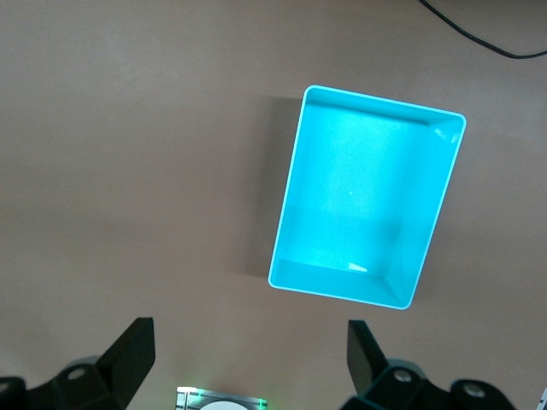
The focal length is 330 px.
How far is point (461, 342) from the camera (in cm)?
67.2
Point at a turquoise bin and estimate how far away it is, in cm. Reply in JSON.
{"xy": [373, 161], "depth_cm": 59.0}
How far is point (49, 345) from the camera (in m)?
0.69
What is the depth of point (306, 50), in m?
0.55
